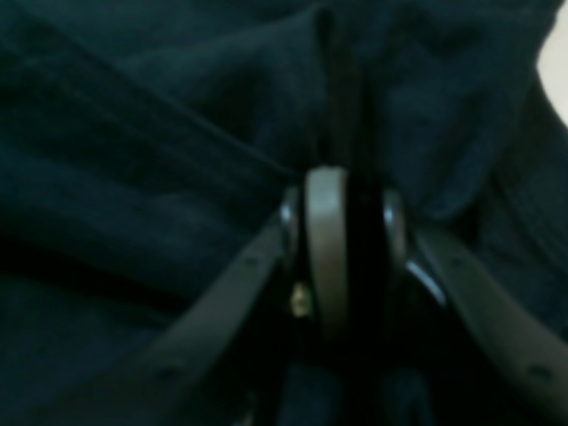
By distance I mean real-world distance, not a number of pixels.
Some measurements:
Input: How far is the spot at pixel (178, 344) to the spot at pixel (253, 130)?
Output: about 3.6in
Input: What distance separates the spot at pixel (202, 353) from the camera?
Output: about 2.5in
Input: How far off is the spot at pixel (15, 393) from whoever took this picture?
Output: about 5.7in
Input: Depth of the spot at pixel (178, 344) from the viewer?
Output: about 2.6in
Input: How far is the spot at pixel (12, 338) to the spot at pixel (202, 353)?
Output: about 4.6in
Input: Calculate the distance from the spot at pixel (483, 324) to the spot at pixel (12, 390).
Output: about 5.9in
Input: From where this photo was taken, how far away is the spot at pixel (12, 390)?
Output: about 5.7in
